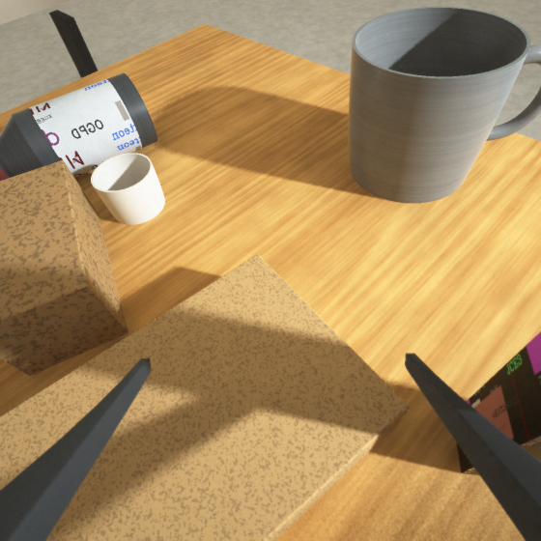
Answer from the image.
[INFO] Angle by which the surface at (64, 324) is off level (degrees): 90°
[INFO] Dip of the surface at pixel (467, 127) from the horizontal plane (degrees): 87°
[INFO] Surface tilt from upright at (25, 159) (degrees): 16°
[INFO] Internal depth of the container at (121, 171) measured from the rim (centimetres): 3 centimetres
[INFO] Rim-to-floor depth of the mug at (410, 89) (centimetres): 8 centimetres
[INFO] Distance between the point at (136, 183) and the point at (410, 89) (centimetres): 21 centimetres
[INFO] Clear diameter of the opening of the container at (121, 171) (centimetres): 4 centimetres
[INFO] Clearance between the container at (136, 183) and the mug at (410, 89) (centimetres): 14 centimetres
